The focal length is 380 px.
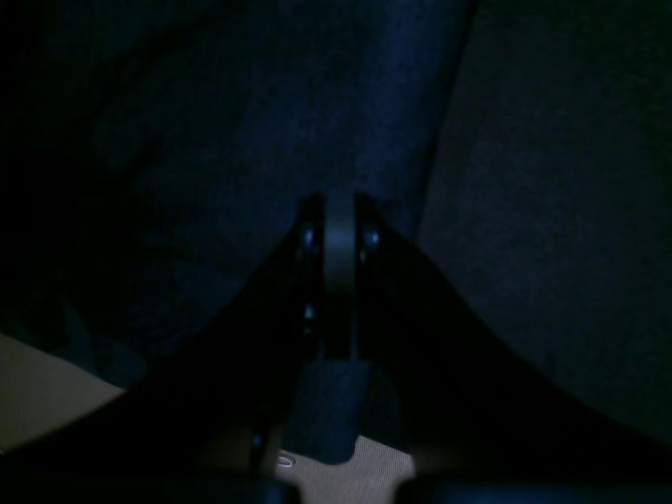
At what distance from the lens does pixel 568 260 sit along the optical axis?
0.152 m

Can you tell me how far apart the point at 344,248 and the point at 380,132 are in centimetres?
7.6

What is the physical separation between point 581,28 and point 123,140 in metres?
0.190

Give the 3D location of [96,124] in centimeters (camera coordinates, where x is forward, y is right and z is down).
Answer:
(17.8, -11.0, -5.8)

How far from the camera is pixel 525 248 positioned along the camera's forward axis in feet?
0.506

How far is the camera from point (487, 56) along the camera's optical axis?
0.457 ft

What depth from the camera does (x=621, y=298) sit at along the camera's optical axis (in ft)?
0.495

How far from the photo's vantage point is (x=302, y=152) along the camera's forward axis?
159 mm

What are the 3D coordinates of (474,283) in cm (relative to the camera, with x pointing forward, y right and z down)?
(16.3, 5.9, 1.4)

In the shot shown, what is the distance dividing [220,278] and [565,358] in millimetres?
157

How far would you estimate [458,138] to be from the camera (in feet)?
0.489

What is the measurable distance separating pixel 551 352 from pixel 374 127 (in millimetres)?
120

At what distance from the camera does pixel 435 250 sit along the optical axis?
0.534ft

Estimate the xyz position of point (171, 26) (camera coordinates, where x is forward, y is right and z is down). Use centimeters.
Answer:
(16.1, -6.8, -9.4)

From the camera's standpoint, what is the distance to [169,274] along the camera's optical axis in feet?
0.617

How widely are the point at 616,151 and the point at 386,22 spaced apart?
0.317 ft

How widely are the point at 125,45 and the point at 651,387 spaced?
10.51 inches

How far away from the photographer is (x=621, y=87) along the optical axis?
0.435 feet
